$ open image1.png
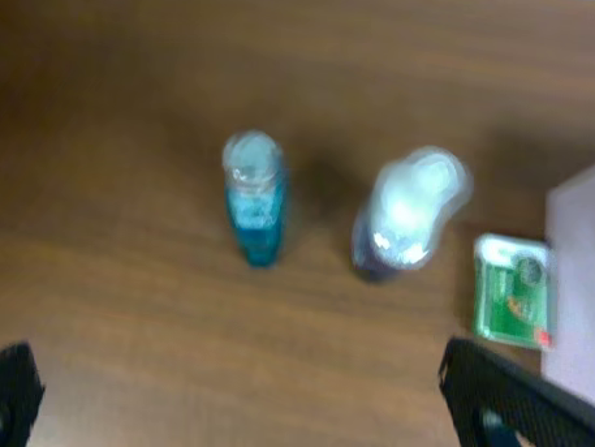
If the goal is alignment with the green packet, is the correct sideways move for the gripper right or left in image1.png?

right

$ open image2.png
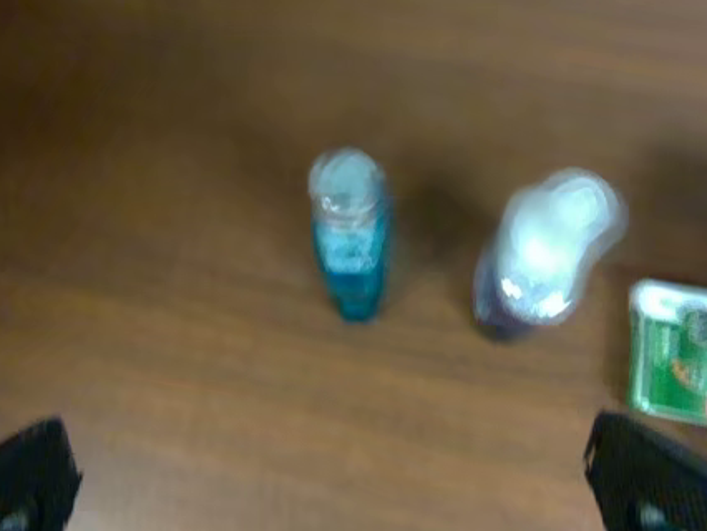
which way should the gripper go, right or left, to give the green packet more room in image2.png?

left

